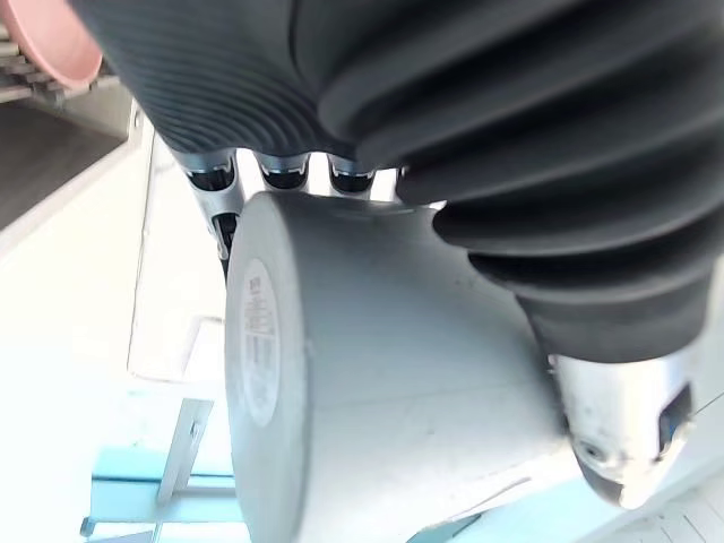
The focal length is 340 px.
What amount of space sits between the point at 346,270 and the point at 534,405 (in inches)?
2.19

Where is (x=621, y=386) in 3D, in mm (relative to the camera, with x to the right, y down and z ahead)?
(50, 21, 69)

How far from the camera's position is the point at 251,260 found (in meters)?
0.100

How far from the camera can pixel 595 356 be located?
68mm

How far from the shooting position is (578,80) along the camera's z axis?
4.3 cm

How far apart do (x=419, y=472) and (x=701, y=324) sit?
61mm

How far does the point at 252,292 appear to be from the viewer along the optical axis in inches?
3.90

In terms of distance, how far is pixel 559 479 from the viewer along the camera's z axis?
0.092m

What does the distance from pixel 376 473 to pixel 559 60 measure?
7.3 centimetres

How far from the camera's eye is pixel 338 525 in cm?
6.5

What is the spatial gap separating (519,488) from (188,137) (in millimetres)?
119

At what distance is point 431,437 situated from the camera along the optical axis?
0.072 metres

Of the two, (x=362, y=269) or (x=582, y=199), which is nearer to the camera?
(x=582, y=199)

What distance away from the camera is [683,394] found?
2.82 inches

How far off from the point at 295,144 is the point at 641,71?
0.218 ft

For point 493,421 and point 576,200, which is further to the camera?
point 493,421

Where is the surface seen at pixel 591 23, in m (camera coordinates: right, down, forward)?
(0.025, -0.030, 0.039)

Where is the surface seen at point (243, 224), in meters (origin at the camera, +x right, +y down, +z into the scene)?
(-0.040, -0.018, 0.108)

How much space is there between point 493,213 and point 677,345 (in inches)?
1.66

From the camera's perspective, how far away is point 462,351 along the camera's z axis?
7.8 centimetres

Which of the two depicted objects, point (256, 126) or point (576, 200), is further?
point (256, 126)
